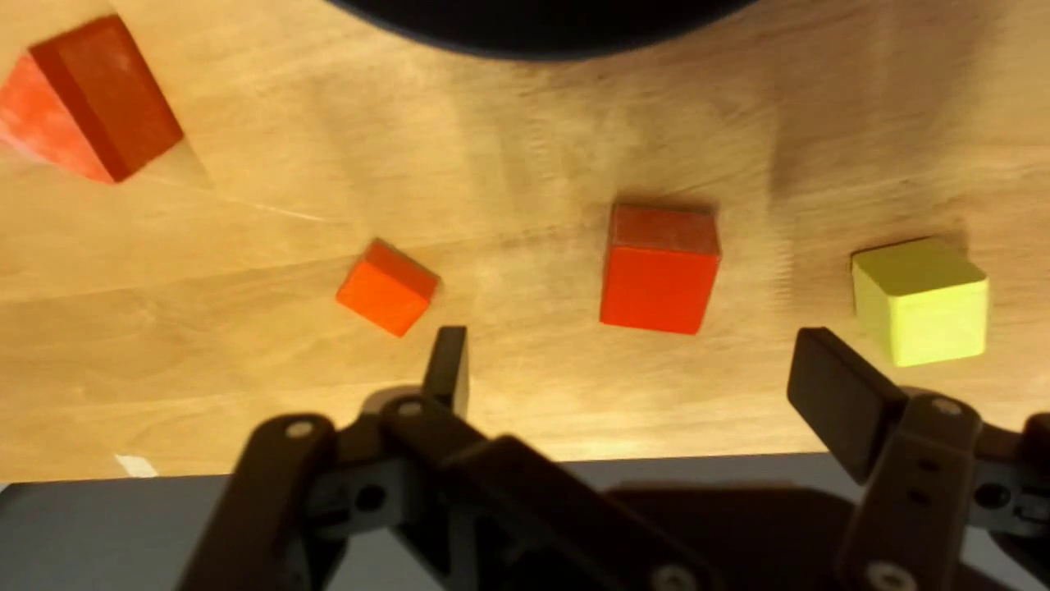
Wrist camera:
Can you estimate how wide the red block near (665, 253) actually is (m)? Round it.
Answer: 0.04 metres wide.
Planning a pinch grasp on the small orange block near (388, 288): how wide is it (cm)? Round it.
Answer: I'd put it at 3 centimetres.
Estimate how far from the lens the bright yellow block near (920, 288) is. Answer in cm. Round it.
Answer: I'd say 20 centimetres.
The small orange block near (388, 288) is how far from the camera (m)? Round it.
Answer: Looks like 0.24 metres.
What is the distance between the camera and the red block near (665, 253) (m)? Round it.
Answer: That's 0.20 metres.
